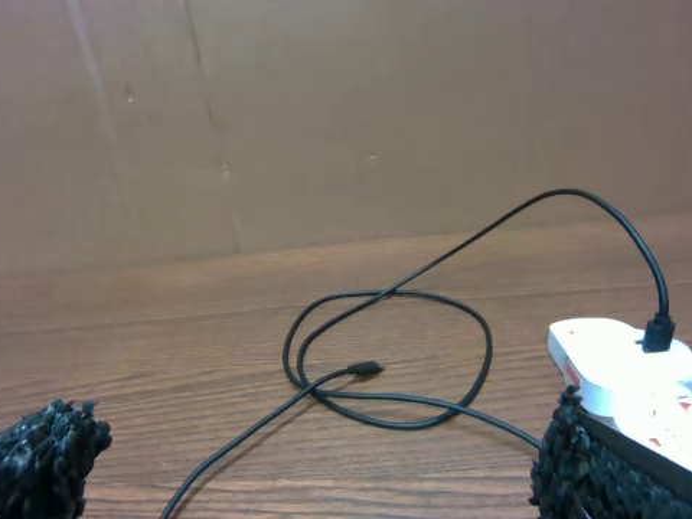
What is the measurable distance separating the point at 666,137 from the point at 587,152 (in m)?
0.090

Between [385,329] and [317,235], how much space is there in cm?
22.7

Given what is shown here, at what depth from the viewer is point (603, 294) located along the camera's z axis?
0.458 m

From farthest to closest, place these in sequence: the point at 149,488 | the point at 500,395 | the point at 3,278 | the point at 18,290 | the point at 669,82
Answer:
1. the point at 3,278
2. the point at 18,290
3. the point at 669,82
4. the point at 500,395
5. the point at 149,488

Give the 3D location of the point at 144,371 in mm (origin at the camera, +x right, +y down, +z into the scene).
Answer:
(-187, 104, 425)

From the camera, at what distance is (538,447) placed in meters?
0.305

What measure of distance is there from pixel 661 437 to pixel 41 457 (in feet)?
1.022

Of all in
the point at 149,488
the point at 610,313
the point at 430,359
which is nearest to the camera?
the point at 149,488

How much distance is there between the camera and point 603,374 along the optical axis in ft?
0.951

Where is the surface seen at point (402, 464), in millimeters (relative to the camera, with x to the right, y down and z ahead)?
(37, 134, 307)

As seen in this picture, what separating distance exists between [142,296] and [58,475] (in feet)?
1.710

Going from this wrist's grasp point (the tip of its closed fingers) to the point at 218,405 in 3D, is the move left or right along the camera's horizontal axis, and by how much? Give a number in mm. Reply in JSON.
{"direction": "left", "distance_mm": 98}

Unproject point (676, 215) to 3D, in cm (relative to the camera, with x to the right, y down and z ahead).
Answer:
(40.9, -5.5, 59.7)

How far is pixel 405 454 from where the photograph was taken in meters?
0.313

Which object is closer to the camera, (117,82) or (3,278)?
(117,82)

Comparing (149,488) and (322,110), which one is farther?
(322,110)

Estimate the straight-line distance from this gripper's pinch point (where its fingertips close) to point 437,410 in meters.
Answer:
0.273

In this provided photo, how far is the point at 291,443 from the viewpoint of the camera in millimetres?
331

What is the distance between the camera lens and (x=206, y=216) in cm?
63.1

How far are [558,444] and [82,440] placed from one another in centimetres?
9.3

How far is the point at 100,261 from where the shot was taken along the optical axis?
26.14 inches

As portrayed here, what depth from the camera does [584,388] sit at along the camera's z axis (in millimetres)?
295

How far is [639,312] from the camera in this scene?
42.9 centimetres

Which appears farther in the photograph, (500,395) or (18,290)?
(18,290)

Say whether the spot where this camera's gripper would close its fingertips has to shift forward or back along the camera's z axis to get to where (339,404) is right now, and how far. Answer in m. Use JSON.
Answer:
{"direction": "forward", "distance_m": 0.267}

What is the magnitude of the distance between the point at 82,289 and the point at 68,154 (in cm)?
18.0

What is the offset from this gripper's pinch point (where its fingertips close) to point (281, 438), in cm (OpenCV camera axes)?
(-4.1, 9.5, 24.1)
